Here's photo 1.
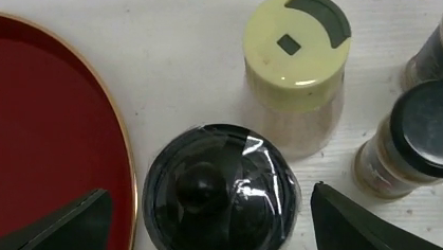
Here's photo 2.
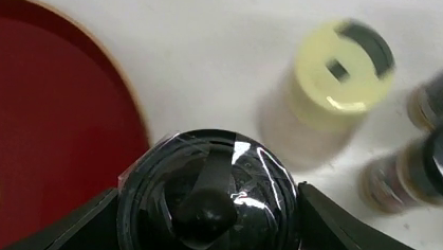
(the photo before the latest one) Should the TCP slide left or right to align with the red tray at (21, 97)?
Left

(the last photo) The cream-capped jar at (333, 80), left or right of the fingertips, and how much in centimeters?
Right: 5.6cm

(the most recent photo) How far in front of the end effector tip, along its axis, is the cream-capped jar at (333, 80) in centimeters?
6.3cm

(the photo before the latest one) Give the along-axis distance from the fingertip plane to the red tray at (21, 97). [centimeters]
14.3cm

